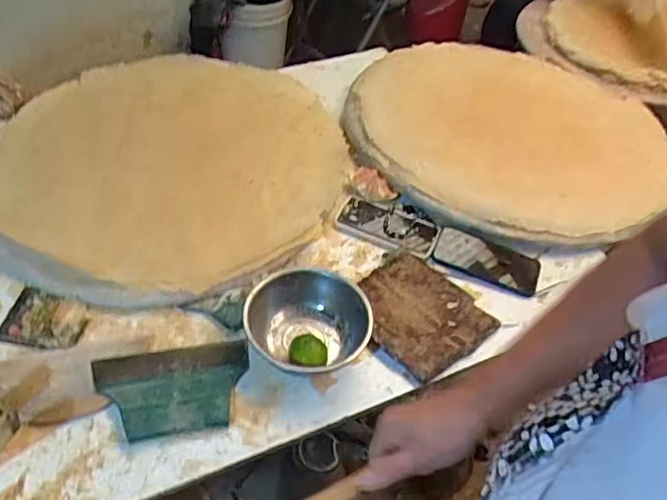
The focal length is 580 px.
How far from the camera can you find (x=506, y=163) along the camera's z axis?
1.08 metres

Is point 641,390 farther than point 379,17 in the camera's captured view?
No

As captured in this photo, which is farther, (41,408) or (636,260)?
(41,408)

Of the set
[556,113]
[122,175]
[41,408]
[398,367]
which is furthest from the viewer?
[556,113]

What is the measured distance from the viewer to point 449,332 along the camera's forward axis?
83.3 centimetres

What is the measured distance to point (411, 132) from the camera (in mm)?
1070

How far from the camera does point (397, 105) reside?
1125 mm

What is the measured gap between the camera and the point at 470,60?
1.26 metres

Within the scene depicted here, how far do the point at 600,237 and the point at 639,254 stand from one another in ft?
1.66

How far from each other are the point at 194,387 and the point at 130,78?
25.95 inches

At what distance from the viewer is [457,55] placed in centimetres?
125.3

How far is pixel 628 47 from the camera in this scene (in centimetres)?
194.3

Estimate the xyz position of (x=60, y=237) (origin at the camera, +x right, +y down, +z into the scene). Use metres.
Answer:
(-0.448, -0.021, 0.923)

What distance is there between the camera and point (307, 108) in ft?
3.73

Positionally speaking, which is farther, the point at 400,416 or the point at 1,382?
the point at 1,382

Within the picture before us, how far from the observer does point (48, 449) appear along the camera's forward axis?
2.154ft

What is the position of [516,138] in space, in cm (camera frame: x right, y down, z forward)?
(34.6, -21.3, 113.6)

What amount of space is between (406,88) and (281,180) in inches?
13.25

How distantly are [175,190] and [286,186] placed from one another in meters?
0.19

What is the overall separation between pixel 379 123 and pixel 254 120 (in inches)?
9.18

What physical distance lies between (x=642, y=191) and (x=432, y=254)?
1.523ft

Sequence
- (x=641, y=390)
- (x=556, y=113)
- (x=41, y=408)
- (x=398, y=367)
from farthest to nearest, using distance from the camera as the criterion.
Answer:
(x=556, y=113) > (x=398, y=367) > (x=41, y=408) > (x=641, y=390)

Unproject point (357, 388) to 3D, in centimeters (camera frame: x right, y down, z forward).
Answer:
(3.1, 18.1, 76.6)
